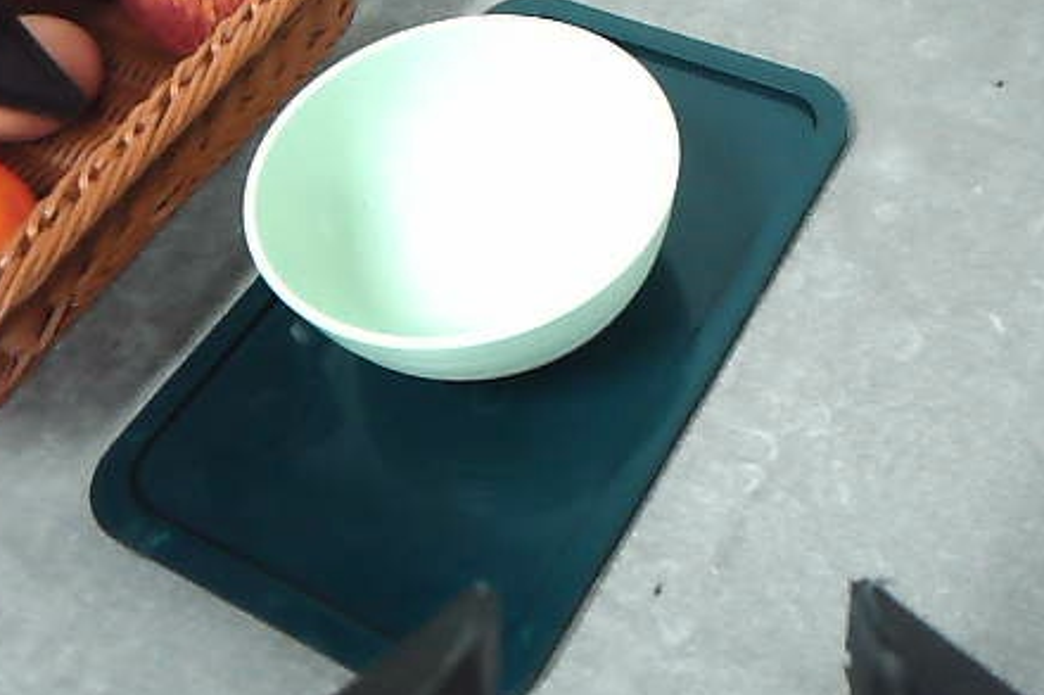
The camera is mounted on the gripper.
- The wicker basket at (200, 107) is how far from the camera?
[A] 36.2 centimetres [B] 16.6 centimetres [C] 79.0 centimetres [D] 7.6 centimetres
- A
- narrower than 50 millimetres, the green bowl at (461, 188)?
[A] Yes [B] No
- B
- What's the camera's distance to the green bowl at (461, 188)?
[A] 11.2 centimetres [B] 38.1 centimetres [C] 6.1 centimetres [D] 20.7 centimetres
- B
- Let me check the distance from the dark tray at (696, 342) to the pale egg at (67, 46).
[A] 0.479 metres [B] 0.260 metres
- B
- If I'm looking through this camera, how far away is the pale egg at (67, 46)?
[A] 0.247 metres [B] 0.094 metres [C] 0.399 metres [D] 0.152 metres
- C
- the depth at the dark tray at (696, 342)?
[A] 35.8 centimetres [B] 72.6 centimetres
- A
